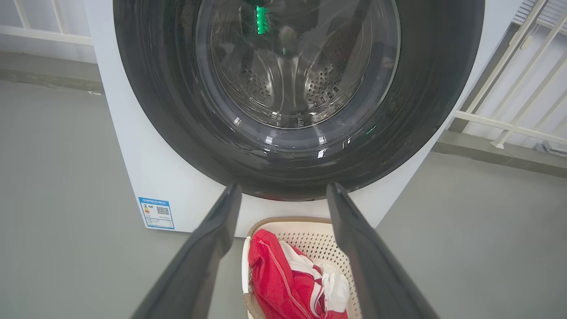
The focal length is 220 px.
Estimate the camera's range to the point at (76, 88). In cm, please. 109.3
How far is it from the point at (297, 16) over to the point at (130, 251)? In cm, please. 64.5
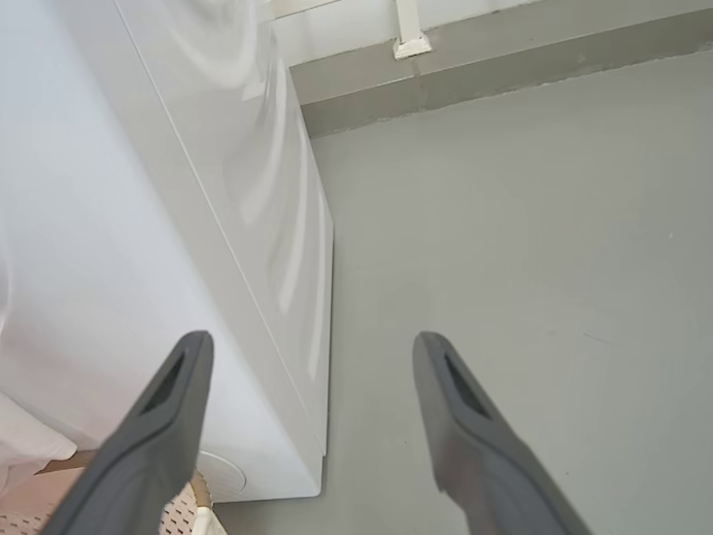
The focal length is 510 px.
Estimate the camera's range to the point at (8, 194). In cm, please. 24.2
How far is it from the point at (332, 483) over to the point at (562, 373)? In cm, please. 26.6
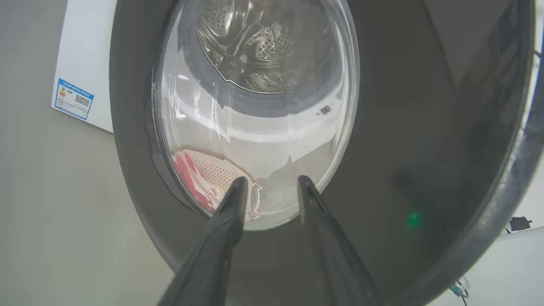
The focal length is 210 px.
Estimate the camera's range to the point at (56, 267). In cm, please. 41.9
How far is it from the point at (56, 267) over to the point at (44, 199)? In cm, please. 16.2
